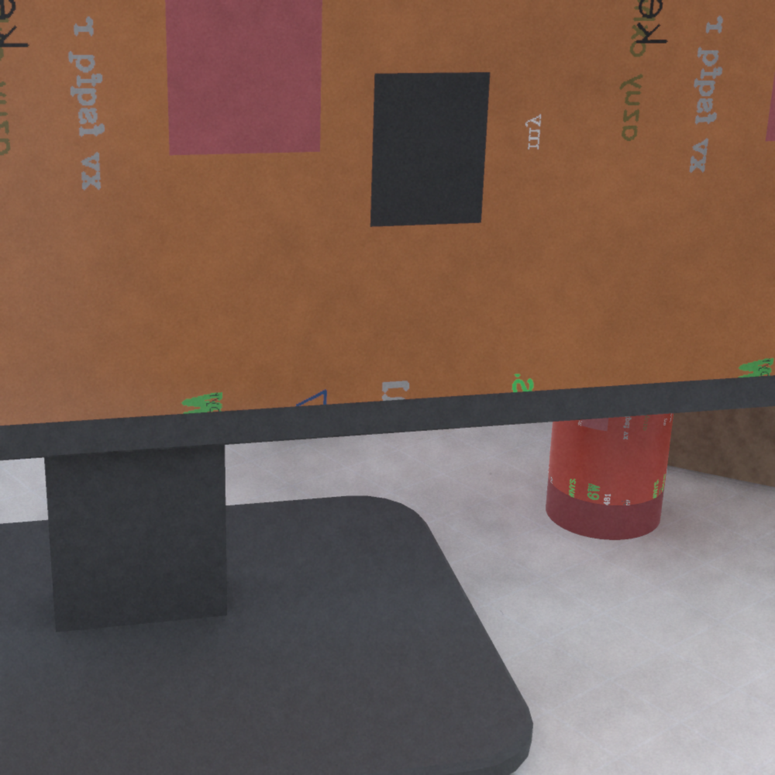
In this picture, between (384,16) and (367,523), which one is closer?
(384,16)

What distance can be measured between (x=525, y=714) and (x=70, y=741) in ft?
0.435

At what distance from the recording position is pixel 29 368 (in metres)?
0.407

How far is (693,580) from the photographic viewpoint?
0.516 metres

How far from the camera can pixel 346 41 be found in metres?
0.392

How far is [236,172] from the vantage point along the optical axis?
1.308ft

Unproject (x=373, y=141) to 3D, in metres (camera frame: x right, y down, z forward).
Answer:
(-0.004, -0.070, 0.405)

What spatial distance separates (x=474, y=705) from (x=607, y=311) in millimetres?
128

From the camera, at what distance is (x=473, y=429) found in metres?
0.633

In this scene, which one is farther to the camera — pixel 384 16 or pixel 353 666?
pixel 353 666

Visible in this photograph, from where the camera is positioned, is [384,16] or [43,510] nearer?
[384,16]

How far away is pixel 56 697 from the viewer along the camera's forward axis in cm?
42.0

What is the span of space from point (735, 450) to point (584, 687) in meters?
0.172

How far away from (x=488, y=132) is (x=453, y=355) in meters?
0.069

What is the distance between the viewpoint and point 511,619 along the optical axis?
48.7cm

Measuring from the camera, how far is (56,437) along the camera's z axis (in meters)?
0.417

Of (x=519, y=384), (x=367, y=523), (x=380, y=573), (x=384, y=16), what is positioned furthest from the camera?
(x=367, y=523)

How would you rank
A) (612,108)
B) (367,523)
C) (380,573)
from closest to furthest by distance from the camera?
(612,108), (380,573), (367,523)

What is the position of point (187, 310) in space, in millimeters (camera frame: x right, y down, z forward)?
(-58, -22, 411)

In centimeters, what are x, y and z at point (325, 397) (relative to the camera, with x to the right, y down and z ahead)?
(-1.9, 0.3, 43.2)

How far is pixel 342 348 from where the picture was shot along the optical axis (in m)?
0.427

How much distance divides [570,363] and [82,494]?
0.517 feet

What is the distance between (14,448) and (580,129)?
19.1 cm
